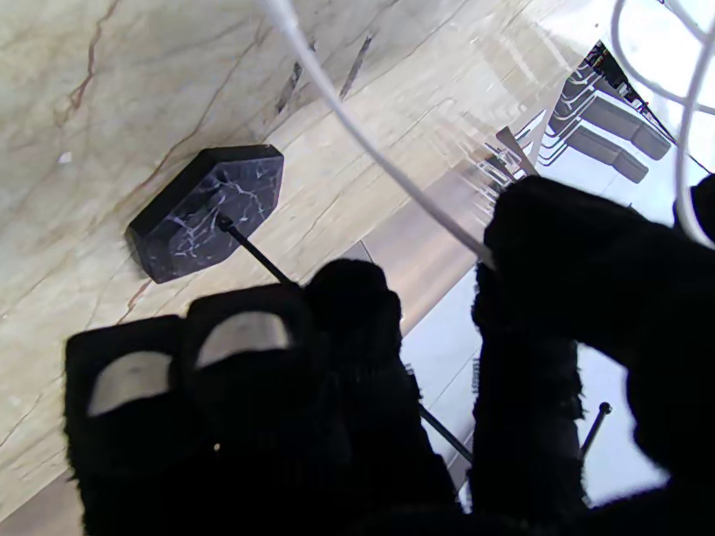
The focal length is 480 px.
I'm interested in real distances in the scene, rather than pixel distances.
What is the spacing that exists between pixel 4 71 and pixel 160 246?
112 millimetres

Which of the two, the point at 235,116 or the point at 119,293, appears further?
the point at 119,293

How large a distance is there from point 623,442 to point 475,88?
1.847ft

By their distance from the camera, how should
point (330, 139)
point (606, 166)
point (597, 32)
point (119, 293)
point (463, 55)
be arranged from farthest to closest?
point (606, 166), point (597, 32), point (463, 55), point (330, 139), point (119, 293)

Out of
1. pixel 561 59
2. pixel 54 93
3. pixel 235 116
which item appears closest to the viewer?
pixel 54 93

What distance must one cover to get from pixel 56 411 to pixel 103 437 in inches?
12.05

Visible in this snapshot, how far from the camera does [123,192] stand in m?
0.21

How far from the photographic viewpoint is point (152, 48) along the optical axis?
17.0cm

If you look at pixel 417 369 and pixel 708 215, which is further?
pixel 417 369

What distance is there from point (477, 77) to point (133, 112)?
15.22 inches

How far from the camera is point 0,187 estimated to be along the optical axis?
6.57 inches

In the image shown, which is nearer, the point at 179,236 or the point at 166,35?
the point at 166,35

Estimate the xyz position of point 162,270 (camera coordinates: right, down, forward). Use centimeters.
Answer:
(-10.3, 0.1, 26.2)

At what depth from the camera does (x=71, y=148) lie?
0.18m

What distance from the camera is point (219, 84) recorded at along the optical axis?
20.9 cm

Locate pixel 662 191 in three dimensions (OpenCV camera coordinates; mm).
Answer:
(744, -187, 1110)

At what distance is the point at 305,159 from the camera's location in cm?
32.6

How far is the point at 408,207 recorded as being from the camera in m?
0.73

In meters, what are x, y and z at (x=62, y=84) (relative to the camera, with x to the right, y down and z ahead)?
(-0.092, -0.057, 0.155)

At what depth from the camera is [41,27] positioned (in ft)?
0.45

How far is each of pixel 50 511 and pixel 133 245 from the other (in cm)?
33.1

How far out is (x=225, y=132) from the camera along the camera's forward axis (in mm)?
236

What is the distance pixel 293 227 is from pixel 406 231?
0.34 metres
